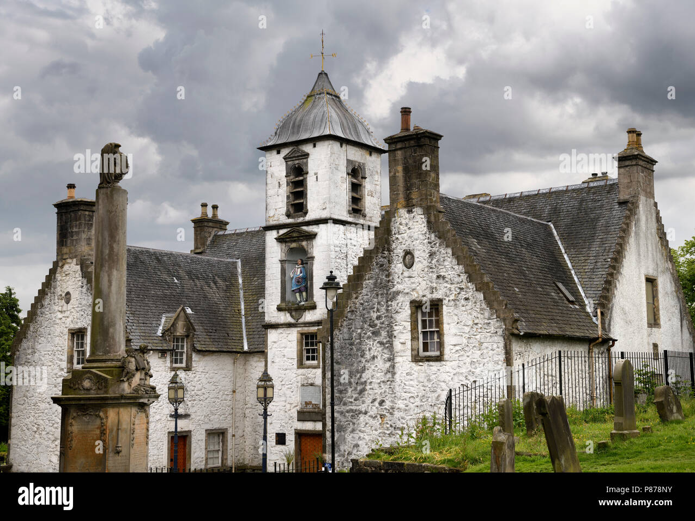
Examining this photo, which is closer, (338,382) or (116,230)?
(116,230)

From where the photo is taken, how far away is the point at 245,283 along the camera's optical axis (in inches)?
1614

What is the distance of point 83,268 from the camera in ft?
113

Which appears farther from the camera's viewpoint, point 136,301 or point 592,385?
point 136,301

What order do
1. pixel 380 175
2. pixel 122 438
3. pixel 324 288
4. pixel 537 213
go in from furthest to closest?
pixel 380 175 → pixel 537 213 → pixel 324 288 → pixel 122 438

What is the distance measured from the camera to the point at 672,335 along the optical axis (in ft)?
103

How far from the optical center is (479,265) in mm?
24026

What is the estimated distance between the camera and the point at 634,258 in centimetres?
2935

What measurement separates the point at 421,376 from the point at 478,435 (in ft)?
13.3

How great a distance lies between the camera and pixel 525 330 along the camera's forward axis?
23060 mm

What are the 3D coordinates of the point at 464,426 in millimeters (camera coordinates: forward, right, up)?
(22633, 2994, -4254)

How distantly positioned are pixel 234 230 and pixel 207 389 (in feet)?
35.7

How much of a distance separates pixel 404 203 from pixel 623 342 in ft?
27.4

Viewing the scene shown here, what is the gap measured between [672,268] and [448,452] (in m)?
16.5

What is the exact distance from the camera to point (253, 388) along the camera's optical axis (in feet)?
122

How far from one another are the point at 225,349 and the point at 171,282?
3.67 m

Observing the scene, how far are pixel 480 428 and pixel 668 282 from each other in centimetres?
1360

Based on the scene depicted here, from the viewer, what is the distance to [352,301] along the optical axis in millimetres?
26469

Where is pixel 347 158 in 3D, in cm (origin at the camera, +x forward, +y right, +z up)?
(3653, 0, 422)

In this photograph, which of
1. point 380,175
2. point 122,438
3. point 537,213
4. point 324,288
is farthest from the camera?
point 380,175

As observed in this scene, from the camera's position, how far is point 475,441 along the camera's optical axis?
20.1m

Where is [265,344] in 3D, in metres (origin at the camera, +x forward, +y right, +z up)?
(36.55, -3.40, -3.45)

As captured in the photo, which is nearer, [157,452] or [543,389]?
[543,389]
